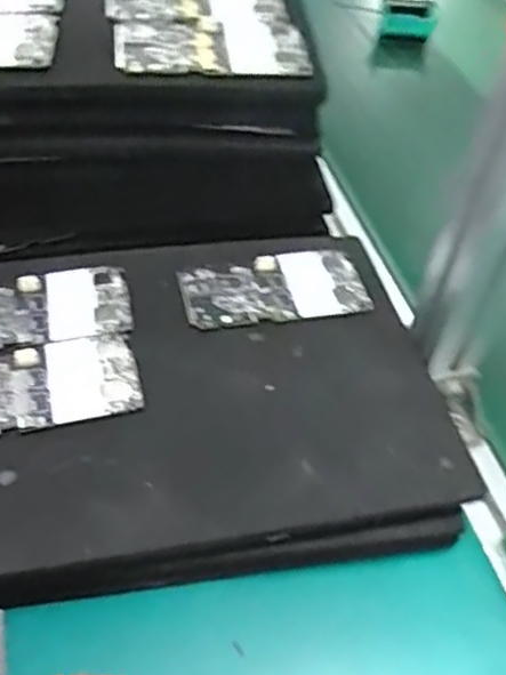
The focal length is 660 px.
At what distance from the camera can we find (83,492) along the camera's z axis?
0.367 m

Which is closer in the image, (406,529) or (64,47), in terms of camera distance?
(406,529)

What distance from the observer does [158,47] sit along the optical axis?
0.473 m

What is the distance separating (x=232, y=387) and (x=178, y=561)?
114 mm

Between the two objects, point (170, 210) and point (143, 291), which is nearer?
point (143, 291)

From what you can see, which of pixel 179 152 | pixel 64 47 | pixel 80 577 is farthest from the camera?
pixel 179 152

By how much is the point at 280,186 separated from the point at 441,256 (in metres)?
0.180

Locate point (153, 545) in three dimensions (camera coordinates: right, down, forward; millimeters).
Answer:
(-54, 113, 348)

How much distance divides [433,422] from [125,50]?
1.072ft

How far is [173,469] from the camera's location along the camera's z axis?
0.374 metres

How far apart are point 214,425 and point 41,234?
0.260m

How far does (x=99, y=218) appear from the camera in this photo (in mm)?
555

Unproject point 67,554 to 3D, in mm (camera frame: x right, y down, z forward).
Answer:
(-99, 116, 341)

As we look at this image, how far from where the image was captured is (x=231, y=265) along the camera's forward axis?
50.3 cm

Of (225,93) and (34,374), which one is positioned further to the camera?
(225,93)

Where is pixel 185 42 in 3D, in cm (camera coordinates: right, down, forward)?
(-4.7, -20.4, 47.7)

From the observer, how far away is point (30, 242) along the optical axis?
21.79 inches

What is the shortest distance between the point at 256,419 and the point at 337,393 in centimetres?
6.0

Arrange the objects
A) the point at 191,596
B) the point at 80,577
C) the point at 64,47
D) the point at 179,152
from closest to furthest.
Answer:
the point at 80,577 → the point at 191,596 → the point at 64,47 → the point at 179,152

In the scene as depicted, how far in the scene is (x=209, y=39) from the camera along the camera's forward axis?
48.8 centimetres

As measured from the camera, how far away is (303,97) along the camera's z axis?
48.3 centimetres

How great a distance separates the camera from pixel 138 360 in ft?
1.414

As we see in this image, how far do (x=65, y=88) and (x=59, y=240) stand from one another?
0.150m
